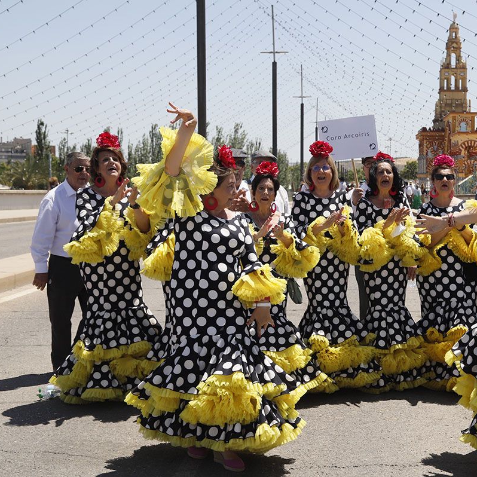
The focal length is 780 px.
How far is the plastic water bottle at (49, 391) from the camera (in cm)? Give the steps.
Edges: (37, 396), (59, 389)
Actual size ≈ 18.4 cm
Apparent size = √((59 - 37)² + (396 - 389)²) = 23 px
Distance from the camera = focal length × actual size / apparent size = 780 × 18.4 / 23 = 624.0 cm
